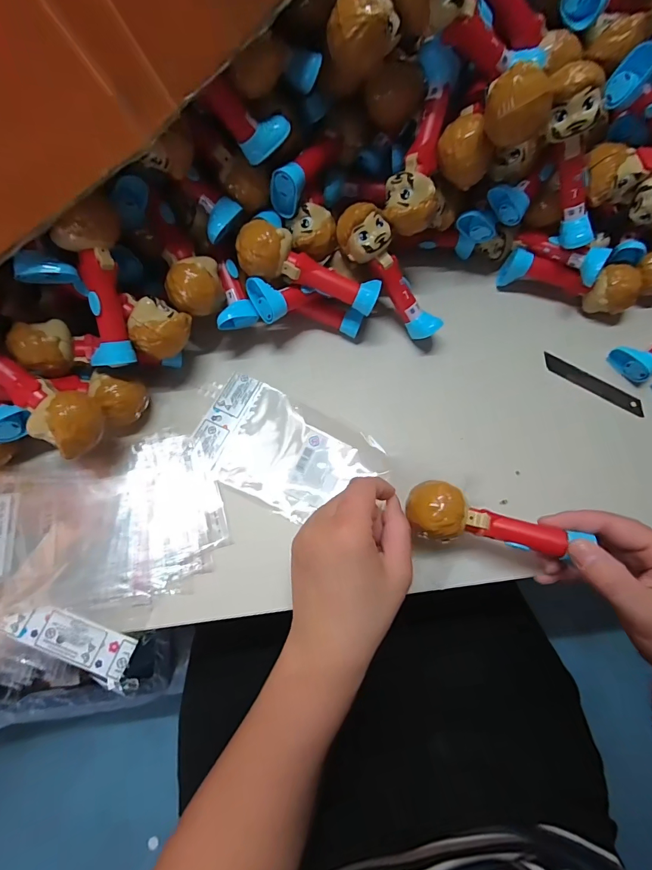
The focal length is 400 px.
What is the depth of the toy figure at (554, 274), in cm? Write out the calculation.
Edge pixels: (500, 268), (640, 296)
Actual size ≈ 13.9 cm
Size in the image = √((640 − 500)² + (296 − 268)²) = 143 px
Distance from the camera = focal length × actual size / size in the image = 400 × 13.9 / 143 = 38.9 cm
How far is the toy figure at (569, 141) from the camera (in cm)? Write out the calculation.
Edge pixels: (579, 60), (566, 249)
Actual size ≈ 15.3 cm
Size in the image = √((579 − 566)² + (249 − 60)²) = 189 px
Distance from the camera = focal length × actual size / size in the image = 400 × 15.3 / 189 = 32.4 cm
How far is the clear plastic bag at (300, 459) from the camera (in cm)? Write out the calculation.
Edge pixels: (225, 385), (386, 474)
Actual size ≈ 15.7 cm
Size in the image = √((386 − 225)² + (474 − 385)²) = 184 px
Distance from the camera = focal length × actual size / size in the image = 400 × 15.7 / 184 = 34.1 cm
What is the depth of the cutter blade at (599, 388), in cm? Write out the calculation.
Edge pixels: (544, 359), (643, 411)
Actual size ≈ 10.6 cm
Size in the image = √((643 − 544)² + (411 − 359)²) = 112 px
Distance from the camera = focal length × actual size / size in the image = 400 × 10.6 / 112 = 37.9 cm
